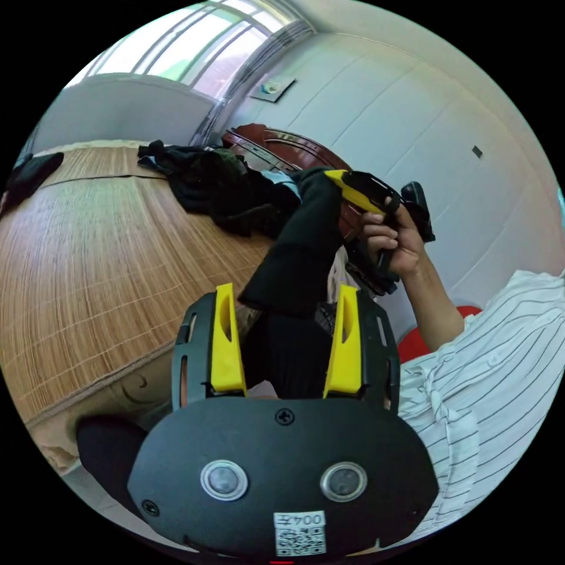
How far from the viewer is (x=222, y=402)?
0.05m

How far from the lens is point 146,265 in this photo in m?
0.33

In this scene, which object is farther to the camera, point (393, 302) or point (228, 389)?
point (393, 302)

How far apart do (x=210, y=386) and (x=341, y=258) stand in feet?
3.70

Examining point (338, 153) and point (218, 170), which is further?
point (338, 153)

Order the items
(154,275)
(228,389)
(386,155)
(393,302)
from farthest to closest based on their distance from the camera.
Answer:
(393,302), (386,155), (154,275), (228,389)

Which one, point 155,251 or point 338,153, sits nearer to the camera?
point 155,251

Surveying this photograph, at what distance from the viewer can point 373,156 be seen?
3.747 feet

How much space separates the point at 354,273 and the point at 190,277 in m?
1.03

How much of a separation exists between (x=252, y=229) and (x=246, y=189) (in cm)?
19.3

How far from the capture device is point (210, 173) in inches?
25.19

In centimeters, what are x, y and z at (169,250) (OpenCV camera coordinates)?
(-32.9, -10.9, 39.7)

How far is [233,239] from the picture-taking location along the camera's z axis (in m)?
0.62

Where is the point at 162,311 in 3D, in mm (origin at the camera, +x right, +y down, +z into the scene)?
(-258, 47, 293)

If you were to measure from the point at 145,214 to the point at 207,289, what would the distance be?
37.9cm

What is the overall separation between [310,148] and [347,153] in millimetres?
381

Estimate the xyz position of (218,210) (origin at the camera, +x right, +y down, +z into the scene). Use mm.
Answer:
(-280, -330, 622)

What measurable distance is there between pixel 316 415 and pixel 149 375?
33.3 centimetres

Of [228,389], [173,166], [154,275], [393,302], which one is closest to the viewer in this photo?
[228,389]

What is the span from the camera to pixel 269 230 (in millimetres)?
805

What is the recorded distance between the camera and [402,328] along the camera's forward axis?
1.60 m

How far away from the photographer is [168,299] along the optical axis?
12.44 inches

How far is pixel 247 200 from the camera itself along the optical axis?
685 mm
